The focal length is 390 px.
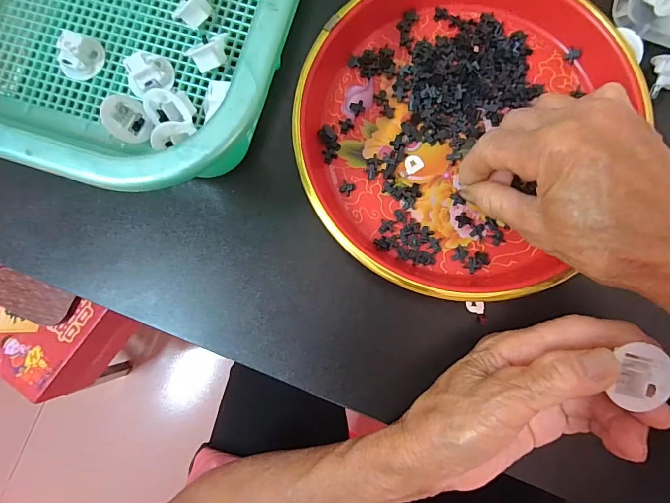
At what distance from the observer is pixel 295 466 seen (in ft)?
0.88

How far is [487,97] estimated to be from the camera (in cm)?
26.4

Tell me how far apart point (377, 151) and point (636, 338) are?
0.18m

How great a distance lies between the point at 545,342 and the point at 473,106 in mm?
159

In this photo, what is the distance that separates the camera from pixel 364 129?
10.67 inches

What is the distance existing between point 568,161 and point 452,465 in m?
0.16

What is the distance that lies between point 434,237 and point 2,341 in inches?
30.92

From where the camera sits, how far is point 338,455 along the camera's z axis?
9.66 inches

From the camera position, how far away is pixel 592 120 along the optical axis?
0.17 m

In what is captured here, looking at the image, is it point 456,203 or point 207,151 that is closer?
point 207,151

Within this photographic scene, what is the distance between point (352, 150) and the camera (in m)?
0.27

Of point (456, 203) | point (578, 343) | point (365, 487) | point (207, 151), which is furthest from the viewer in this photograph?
point (456, 203)

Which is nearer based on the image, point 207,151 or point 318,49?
point 207,151

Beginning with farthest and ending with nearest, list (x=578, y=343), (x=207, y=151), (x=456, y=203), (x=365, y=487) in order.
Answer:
(x=456, y=203) → (x=365, y=487) → (x=578, y=343) → (x=207, y=151)

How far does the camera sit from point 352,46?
27.5 centimetres

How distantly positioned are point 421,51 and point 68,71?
0.825 feet

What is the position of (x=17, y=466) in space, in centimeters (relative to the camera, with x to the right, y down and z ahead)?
(-84.5, 57.4, 107.8)

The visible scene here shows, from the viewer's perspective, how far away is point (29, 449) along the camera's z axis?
107.8cm

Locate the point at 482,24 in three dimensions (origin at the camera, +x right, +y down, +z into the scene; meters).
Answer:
(0.104, -0.160, 0.272)

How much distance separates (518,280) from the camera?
0.25m

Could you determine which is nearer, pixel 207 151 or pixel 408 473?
pixel 207 151

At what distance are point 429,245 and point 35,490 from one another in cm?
141.2

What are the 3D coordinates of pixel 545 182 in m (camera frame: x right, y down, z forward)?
(0.099, -0.033, 0.181)
